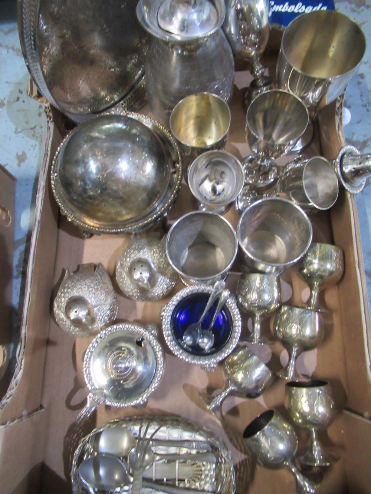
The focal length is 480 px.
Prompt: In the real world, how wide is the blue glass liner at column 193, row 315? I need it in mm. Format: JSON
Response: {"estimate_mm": 63}

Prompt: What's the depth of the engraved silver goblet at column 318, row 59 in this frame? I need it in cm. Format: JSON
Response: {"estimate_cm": 54.7}

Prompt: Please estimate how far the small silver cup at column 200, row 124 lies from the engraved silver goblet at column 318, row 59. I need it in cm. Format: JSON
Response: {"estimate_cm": 15.7}

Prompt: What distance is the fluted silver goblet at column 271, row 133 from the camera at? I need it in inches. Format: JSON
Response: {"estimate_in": 21.2}

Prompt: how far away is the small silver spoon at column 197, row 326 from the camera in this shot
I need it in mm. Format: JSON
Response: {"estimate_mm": 465}

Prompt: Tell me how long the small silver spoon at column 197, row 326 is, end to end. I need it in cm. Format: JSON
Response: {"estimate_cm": 7.2}

